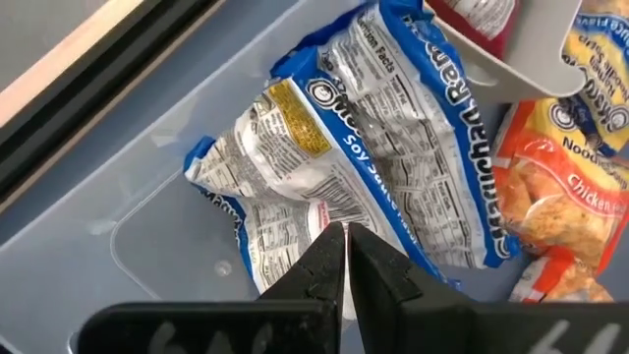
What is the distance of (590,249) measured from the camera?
0.242m

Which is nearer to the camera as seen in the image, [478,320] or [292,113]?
[478,320]

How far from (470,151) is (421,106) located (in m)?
0.027

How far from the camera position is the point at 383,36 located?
118 millimetres

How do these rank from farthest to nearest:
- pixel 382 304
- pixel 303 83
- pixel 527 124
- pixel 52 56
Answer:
pixel 527 124, pixel 52 56, pixel 303 83, pixel 382 304

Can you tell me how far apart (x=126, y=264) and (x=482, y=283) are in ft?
0.882

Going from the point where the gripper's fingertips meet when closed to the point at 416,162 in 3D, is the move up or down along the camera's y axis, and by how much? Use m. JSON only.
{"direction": "up", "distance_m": 0.026}

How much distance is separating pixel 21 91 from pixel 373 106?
0.652ft

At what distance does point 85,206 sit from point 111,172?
0.026 metres

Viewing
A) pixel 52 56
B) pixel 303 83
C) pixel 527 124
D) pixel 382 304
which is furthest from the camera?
pixel 527 124

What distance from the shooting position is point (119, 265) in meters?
0.202

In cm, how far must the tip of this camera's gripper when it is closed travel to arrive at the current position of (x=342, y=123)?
4.3

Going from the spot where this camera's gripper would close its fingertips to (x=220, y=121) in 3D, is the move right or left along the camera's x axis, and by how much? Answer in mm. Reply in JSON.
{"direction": "left", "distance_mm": 74}

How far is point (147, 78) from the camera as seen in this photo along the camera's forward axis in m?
0.200

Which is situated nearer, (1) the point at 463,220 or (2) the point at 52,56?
(1) the point at 463,220

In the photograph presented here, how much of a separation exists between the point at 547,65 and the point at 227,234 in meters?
0.231

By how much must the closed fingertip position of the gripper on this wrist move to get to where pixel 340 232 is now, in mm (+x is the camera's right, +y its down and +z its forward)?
(-3, -3, -14)

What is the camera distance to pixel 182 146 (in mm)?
207

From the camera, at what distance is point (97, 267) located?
199 mm

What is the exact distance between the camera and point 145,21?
0.194 meters

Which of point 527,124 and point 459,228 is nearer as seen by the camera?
point 459,228

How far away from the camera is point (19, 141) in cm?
17.9

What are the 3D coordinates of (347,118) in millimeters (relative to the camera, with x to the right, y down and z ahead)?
(12, -24, 124)

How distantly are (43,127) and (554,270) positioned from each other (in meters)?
0.364

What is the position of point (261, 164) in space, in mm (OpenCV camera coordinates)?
(-23, -6, 135)

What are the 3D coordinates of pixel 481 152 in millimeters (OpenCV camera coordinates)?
(64, -11, 124)

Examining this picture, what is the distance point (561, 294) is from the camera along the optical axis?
0.783 feet
